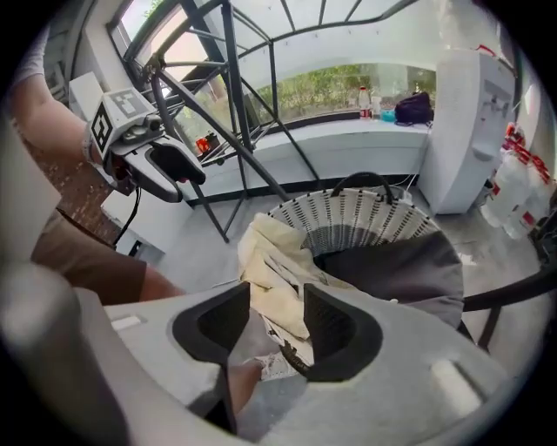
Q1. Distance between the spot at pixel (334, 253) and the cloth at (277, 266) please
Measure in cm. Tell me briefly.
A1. That's roughly 27.9 cm.

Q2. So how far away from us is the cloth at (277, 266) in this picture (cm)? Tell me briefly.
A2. Depth: 32.4 cm.

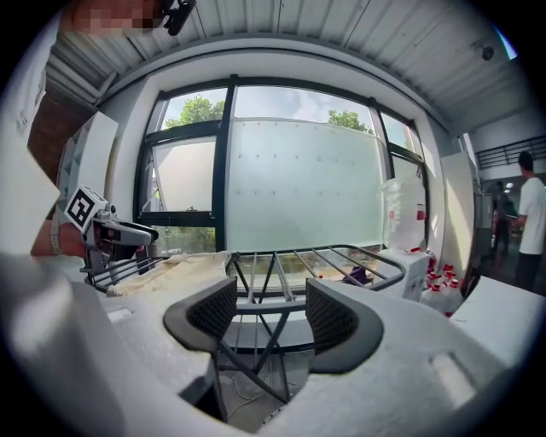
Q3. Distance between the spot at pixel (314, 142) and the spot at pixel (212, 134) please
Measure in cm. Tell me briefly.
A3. That's roughly 90.4 cm.

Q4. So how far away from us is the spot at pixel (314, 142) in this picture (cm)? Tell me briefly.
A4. Depth: 104.0 cm.

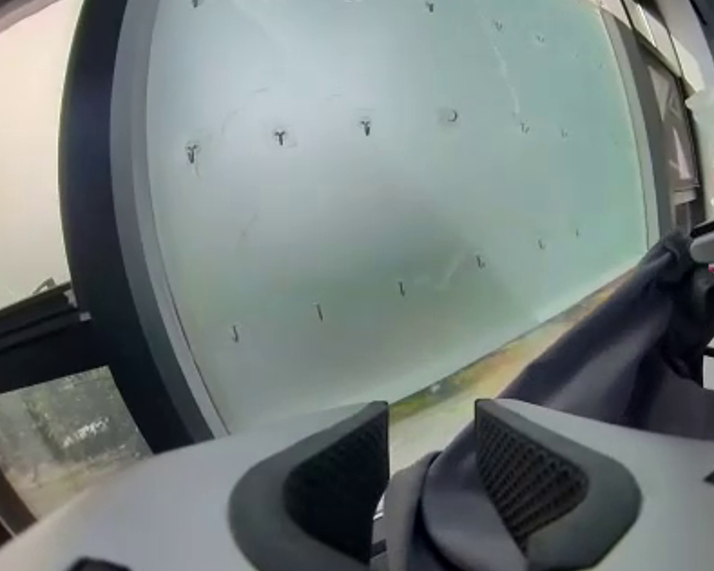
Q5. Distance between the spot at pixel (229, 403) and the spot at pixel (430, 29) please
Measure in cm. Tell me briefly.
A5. That's roughly 83.7 cm.

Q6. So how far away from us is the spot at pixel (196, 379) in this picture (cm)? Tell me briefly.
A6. Depth: 43.1 cm.

